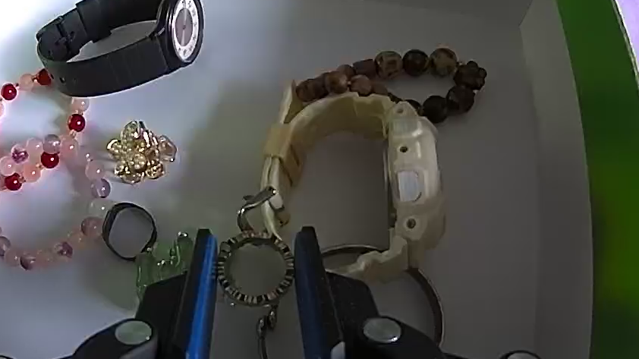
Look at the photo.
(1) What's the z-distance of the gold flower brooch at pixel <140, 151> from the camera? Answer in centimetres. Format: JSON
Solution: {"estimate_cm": 17.2}
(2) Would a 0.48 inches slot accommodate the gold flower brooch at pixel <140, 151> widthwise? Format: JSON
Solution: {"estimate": false}
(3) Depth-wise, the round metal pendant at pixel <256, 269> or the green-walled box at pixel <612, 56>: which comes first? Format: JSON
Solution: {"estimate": "green-walled box"}
